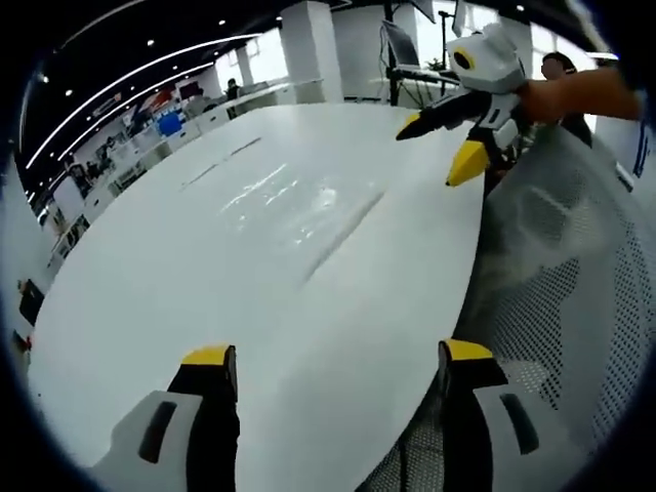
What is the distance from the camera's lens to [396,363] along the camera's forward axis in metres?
0.147

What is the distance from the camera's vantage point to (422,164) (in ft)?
1.123

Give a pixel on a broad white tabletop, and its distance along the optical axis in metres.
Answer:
(205,277), 0.227 metres

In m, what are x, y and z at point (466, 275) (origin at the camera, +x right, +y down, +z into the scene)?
(0.133, 0.028, 0.189)

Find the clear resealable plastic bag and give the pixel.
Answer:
(292, 205)

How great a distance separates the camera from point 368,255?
0.727 feet

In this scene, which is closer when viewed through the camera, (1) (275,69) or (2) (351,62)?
(2) (351,62)

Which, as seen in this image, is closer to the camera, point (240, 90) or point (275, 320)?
point (275, 320)

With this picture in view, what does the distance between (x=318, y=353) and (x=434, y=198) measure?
0.244 m

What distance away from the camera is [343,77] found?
372.0cm

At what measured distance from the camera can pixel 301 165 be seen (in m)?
0.382

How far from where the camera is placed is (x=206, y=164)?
0.501 metres

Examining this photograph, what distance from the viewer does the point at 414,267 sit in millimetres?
205

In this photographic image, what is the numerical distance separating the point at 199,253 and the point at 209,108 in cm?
410.6

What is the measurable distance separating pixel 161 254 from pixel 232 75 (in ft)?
20.579

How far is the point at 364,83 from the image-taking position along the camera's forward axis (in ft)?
11.915

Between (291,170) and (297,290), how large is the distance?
0.251 m

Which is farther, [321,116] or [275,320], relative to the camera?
[321,116]

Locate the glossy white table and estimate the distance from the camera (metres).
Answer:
(154, 308), 0.201 metres

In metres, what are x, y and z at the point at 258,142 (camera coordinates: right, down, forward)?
(-0.210, -0.291, 0.531)
